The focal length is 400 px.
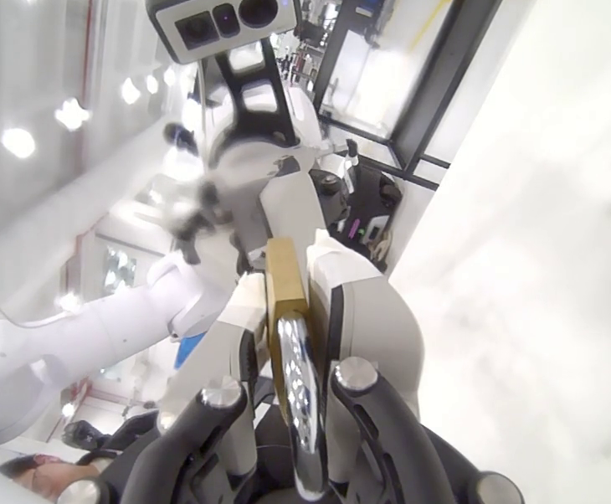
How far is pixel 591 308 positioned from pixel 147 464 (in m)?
0.274

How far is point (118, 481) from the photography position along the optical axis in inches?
2.92

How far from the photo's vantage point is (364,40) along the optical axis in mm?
4556

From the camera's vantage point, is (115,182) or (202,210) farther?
(115,182)

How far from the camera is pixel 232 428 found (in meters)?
0.076

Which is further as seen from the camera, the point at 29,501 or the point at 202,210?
the point at 29,501

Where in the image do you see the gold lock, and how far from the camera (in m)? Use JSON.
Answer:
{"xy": [280, 288], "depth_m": 0.114}

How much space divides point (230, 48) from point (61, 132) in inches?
195.52

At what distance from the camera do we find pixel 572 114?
0.329m

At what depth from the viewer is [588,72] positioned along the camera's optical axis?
0.323 metres

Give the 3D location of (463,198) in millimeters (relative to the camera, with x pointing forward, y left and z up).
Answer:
(465, -178, 60)

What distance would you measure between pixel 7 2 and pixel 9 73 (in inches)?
21.26

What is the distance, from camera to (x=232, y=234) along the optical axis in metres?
0.203

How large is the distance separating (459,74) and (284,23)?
42.08 inches

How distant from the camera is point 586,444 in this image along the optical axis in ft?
0.717

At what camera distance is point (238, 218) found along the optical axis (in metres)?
0.203

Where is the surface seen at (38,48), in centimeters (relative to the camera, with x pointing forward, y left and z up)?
(362.0, 239.8, 181.9)

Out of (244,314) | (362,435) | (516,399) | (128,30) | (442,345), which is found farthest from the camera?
(128,30)
